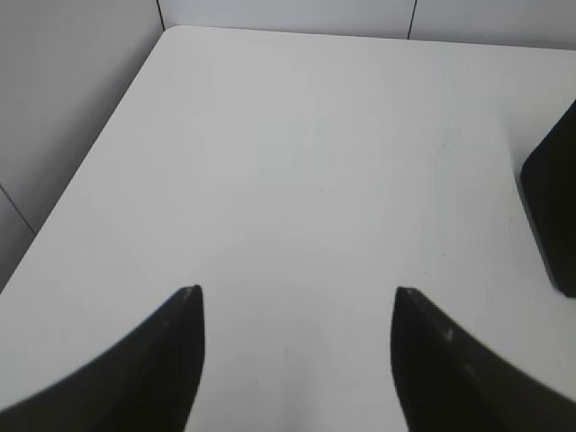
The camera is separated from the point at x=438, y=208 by forty-one centimetres.
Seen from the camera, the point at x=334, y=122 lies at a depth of forty-nine centimetres.
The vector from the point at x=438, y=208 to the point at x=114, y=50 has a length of forty-one centimetres.
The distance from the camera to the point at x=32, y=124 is forty-one centimetres.
